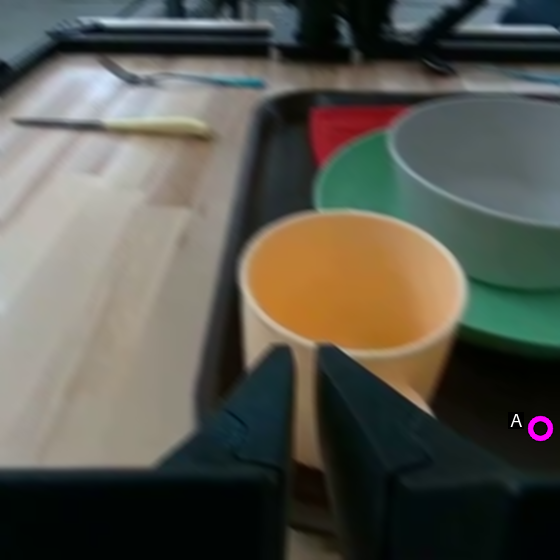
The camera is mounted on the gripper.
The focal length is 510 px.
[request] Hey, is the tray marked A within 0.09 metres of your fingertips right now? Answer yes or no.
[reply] No.
